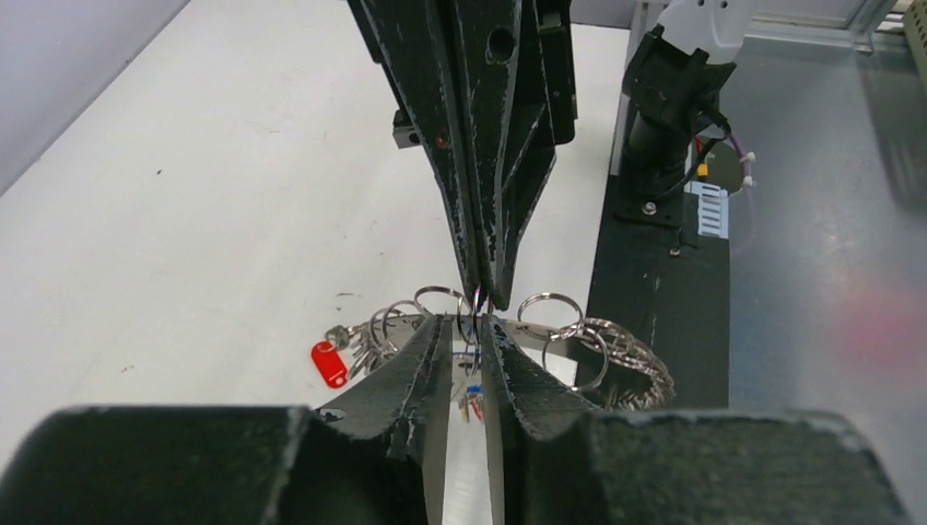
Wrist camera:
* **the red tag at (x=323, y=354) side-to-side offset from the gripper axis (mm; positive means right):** -134
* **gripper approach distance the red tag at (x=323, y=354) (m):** 0.135
